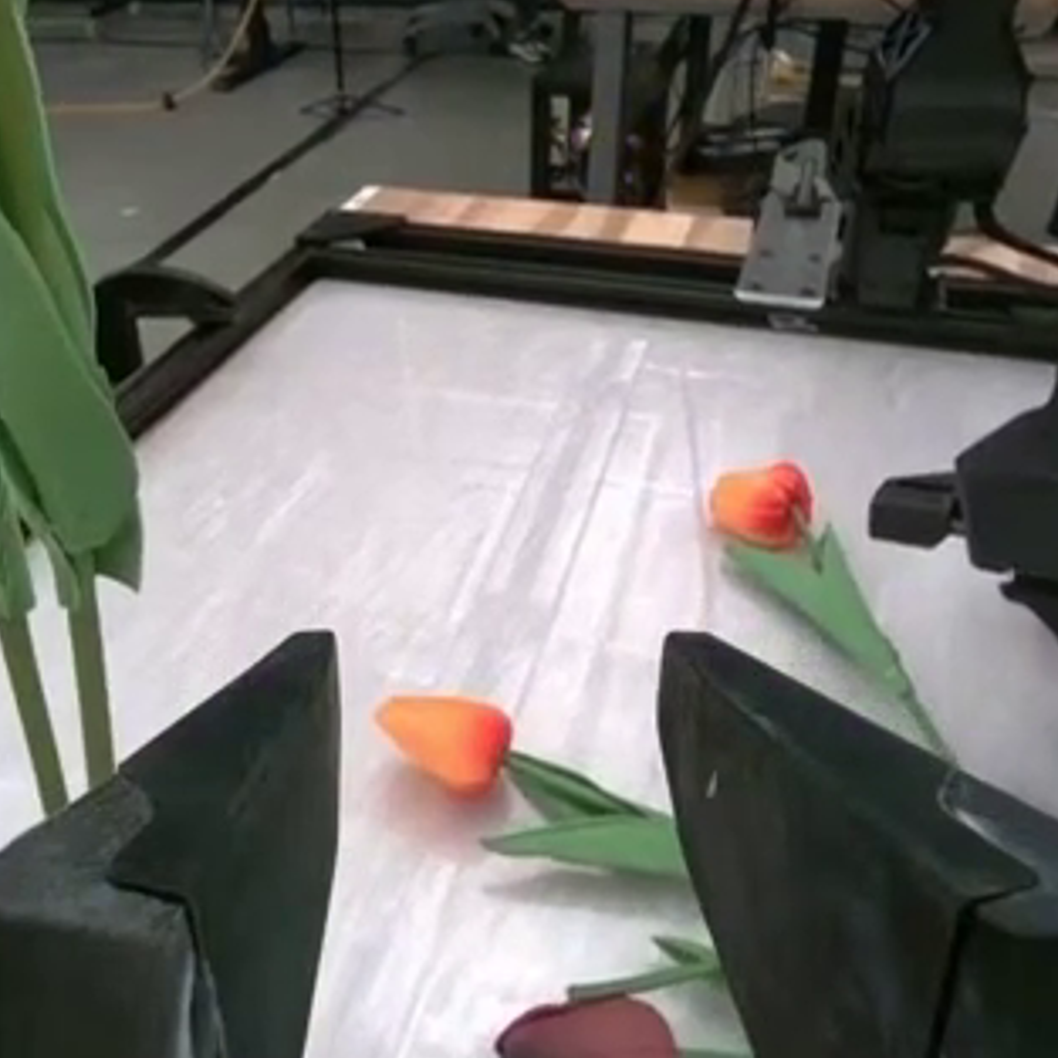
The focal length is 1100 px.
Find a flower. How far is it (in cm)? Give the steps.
Pixel: (579, 1046)
Opposite edges: (498, 1046), (674, 1046)
Span in the image = 674 - 498 = 176 px
Physical span ~ 4.5 cm
Depth = focal length * physical span / span in the image = 1100 * 4.5 / 176 = 28.1 cm
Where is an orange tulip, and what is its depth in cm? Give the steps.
Pixel: (444, 728)
Opposite edges: (397, 745), (508, 745)
Span in the image = 508 - 397 = 111 px
Physical span ~ 3.7 cm
Depth = focal length * physical span / span in the image = 1100 * 3.7 / 111 = 36.7 cm
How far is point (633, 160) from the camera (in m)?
2.08
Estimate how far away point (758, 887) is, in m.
0.08
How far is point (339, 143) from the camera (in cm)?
366.2
